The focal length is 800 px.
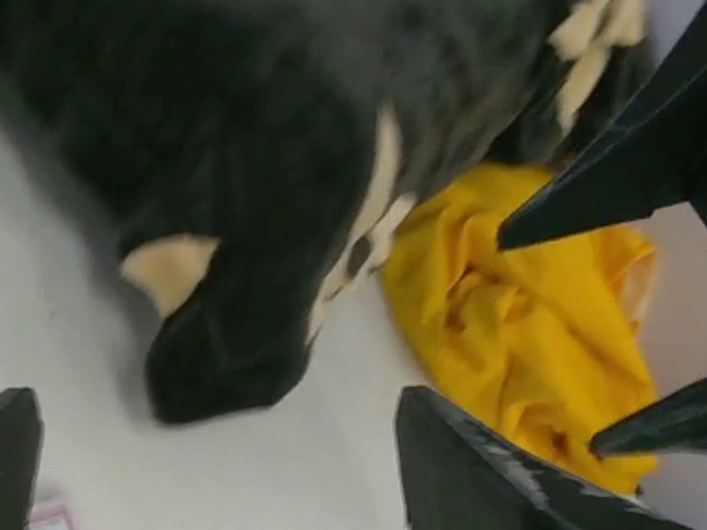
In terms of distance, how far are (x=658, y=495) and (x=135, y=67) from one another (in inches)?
27.38

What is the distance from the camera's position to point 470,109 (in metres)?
0.563

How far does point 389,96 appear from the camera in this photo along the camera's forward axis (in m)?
0.447

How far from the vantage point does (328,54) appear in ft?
1.357

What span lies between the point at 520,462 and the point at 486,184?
67.1cm

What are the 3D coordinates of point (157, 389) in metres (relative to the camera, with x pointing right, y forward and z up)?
(-0.102, 0.400, -0.064)

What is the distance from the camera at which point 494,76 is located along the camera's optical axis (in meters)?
0.583

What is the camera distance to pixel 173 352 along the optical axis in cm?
38.7

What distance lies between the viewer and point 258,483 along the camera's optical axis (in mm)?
476

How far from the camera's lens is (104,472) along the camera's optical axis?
16.04 inches

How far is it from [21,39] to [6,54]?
15mm

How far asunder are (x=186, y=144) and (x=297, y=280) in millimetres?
89

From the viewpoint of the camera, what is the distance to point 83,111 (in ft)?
1.360

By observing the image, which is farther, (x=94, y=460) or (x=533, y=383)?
(x=533, y=383)

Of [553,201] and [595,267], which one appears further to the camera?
[595,267]

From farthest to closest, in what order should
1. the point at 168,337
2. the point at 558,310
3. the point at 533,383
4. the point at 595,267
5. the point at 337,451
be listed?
the point at 595,267
the point at 558,310
the point at 533,383
the point at 337,451
the point at 168,337

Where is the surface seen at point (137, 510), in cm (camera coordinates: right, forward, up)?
(-11.6, 40.9, -13.2)

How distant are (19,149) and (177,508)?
246 millimetres

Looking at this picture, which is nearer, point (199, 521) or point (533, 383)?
point (199, 521)

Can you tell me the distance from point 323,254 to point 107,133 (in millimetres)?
132

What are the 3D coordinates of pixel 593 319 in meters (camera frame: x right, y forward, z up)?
(0.197, 0.705, -0.047)

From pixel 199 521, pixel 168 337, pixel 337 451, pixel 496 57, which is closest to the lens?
pixel 168 337

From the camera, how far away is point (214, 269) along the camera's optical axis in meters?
0.391
